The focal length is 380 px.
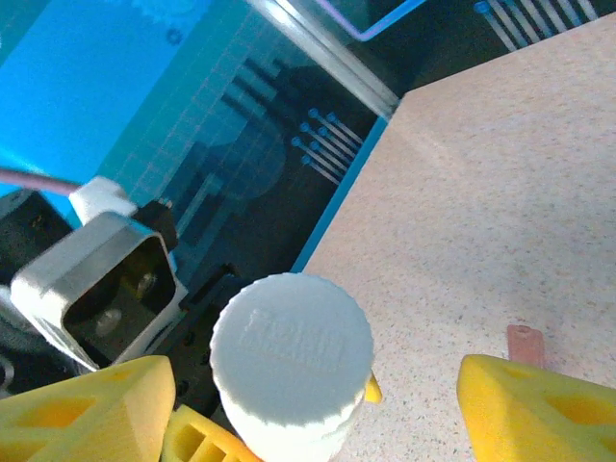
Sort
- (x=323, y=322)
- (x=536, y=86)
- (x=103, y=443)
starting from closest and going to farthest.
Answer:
(x=103, y=443)
(x=323, y=322)
(x=536, y=86)

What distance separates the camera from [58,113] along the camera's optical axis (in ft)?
2.04

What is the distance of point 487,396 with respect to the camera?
7.9 cm

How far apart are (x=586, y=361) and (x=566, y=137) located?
0.800 ft

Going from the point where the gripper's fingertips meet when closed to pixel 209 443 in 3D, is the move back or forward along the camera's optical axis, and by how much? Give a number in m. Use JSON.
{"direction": "forward", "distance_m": 0.036}

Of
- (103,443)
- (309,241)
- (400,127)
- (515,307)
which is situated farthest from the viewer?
(309,241)

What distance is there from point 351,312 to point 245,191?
68.5 centimetres

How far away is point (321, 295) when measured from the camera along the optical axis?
0.10m

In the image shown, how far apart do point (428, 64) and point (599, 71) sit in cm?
32.3

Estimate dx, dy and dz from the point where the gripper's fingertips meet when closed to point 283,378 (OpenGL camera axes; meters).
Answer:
(-0.007, 0.001, 0.006)

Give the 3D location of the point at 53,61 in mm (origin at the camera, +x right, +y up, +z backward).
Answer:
(-422, 286, -614)

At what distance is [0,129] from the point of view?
1.943 feet

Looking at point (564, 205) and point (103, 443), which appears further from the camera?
point (564, 205)

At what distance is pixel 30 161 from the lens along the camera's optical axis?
2.005 ft

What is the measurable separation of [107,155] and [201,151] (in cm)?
16.3

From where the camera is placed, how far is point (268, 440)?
0.09 m

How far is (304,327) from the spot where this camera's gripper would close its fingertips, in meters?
0.01

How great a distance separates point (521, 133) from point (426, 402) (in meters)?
0.34

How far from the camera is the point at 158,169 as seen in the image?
0.69 metres

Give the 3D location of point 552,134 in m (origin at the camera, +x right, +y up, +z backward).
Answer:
(0.272, 0.112, -0.416)

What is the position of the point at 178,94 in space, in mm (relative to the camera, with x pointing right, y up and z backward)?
(-242, 260, -694)

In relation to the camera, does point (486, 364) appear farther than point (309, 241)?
No

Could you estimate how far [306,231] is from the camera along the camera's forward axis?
82.4 cm

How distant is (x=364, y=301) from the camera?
0.53m

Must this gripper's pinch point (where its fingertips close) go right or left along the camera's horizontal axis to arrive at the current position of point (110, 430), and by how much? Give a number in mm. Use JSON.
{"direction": "left", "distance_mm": 37}

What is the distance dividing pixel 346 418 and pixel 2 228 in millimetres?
172
